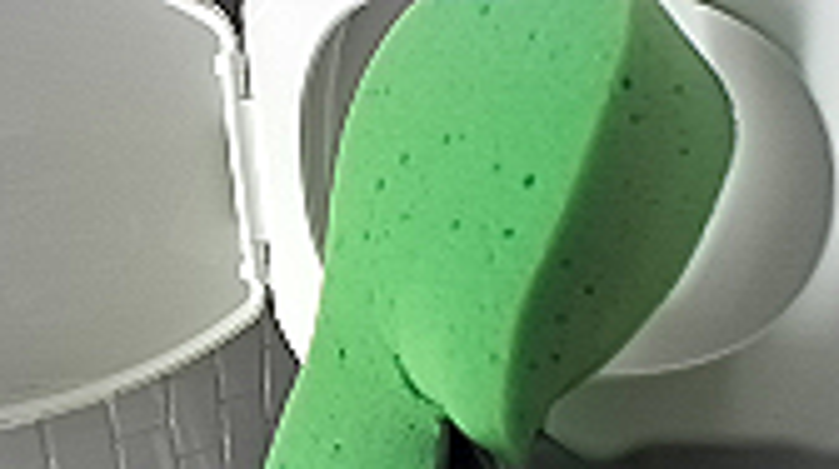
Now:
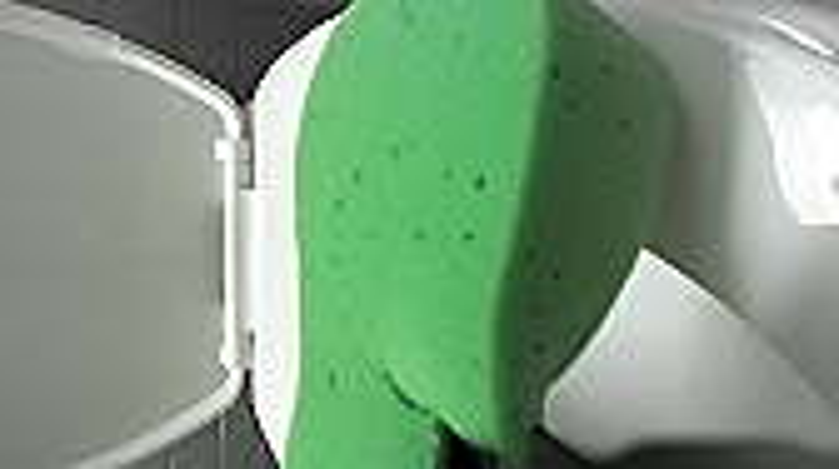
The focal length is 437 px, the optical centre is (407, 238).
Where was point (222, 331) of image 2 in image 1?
[239, 247]
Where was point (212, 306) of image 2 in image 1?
[225, 217]
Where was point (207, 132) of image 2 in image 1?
[203, 48]
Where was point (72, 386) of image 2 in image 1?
[107, 297]
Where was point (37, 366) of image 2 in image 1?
[74, 278]
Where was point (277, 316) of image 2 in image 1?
[286, 218]
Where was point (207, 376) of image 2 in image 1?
[230, 291]
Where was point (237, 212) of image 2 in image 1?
[239, 122]
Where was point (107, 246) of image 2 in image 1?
[123, 163]
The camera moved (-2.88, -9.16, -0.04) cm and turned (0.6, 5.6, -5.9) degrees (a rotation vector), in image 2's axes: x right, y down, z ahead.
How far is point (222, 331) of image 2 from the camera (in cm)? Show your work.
Match in image 1: (239, 247)
Lens distortion: small
With the camera's turn undone = (239, 247) rotated by (-0.6, -5.6, 5.9) degrees = (188, 232)
Shift in y = 232 − 331 = -99 px
Pixels from centre = 232 − 238 = -6 px
Depth = (focal length × move down − pixels from centre × move ahead) ÷ shift = (437 × (-9.16) − (-6) × (-0.04)) ÷ (-99) = (-4002.92 − 0.24) ÷ (-99) = -4003.16 ÷ (-99) = 40.4 cm
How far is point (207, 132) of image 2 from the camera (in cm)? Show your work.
Match in image 1: (203, 48)
Lens distortion: small
With the camera's turn undone = (203, 48) rotated by (-0.6, -5.6, 5.9) degrees = (171, 21)
Shift in y = 21 − 132 = -111 px
Pixels from centre = 21 − 238 = -217 px
Depth = (focal length × move down − pixels from centre × move ahead) ÷ shift = (437 × (-9.16) − (-217) × (-0.04)) ÷ (-111) = (-4002.92 − 8.68) ÷ (-111) = -4011.6 ÷ (-111) = 36.1 cm
